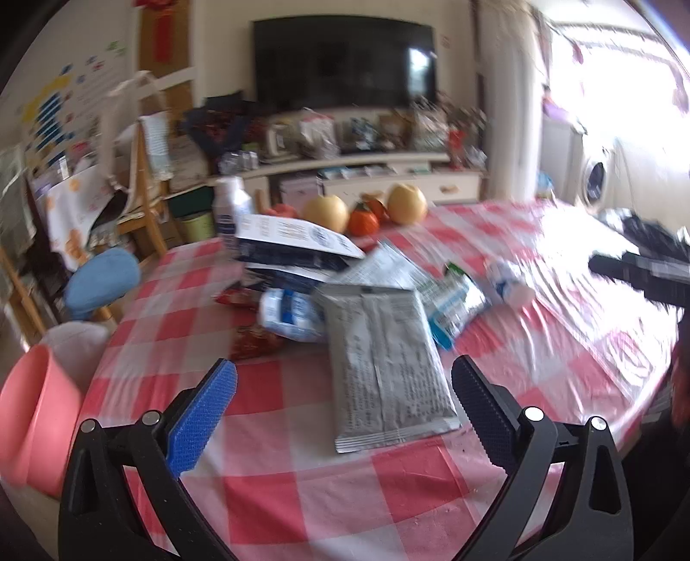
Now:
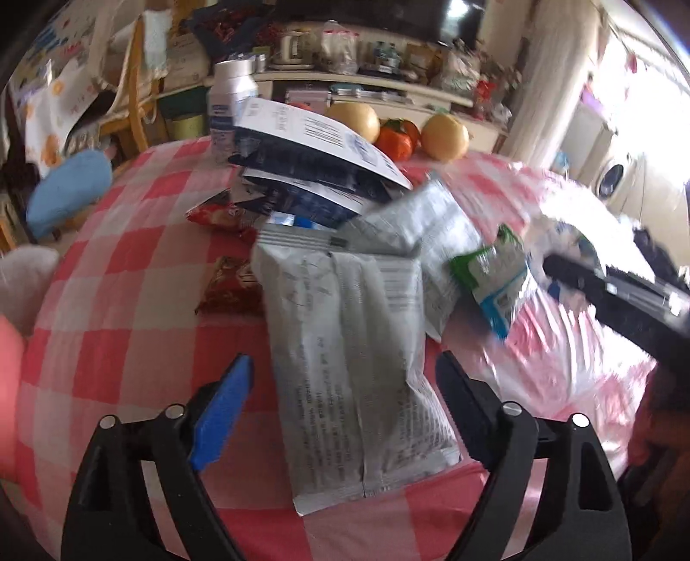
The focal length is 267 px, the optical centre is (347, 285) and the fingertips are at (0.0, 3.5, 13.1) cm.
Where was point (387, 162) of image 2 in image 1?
[343, 242]
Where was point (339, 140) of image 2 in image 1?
[303, 235]
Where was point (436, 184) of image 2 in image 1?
[385, 248]
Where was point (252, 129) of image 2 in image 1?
[246, 238]
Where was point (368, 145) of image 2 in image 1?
[327, 233]
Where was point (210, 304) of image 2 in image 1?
[237, 353]
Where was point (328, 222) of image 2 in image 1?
[305, 290]
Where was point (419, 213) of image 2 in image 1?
[368, 273]
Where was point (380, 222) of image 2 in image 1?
[337, 285]
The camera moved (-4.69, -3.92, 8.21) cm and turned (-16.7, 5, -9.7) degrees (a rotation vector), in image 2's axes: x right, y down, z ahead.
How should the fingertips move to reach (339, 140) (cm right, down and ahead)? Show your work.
Match in image 1: (303, 235)
Lens distortion: large, but it has little effect on this depth
Corrected for the turn = (303, 235) rotated by (16.7, -5, 9.7) degrees = (290, 136)
Shift in x = 290 - 339 = -49 px
Pixels from centre = 290 - 347 = -57 px
Depth = (focal length * move right - pixels from centre * move ahead) / shift = (267 * (-4.69) - (-57) * 8.21) / (-49) = (-1252.23 - (-467.97)) / (-49) = -784.26 / (-49) = 16.0 cm
Right of the camera ≈ -0.5 cm
Down from the camera ≈ -9.7 cm
Offset = (right, down, depth) - fingertips = (-0.5, -9.7, 16.0) - (0.0, 3.5, 13.1) = (-0.5, -13.2, 2.9) cm
Between the fingers? no
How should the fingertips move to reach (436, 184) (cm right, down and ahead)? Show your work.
Match in image 1: (385, 248)
Lens distortion: too large to triangulate
Depth ≈ 22.1 cm
Right of the camera ≈ 8.1 cm
Down from the camera ≈ -9.3 cm
Offset = (right, down, depth) - fingertips = (8.1, -9.3, 22.1) - (0.0, 3.5, 13.1) = (8.1, -12.8, 9.0) cm
Between the fingers? no
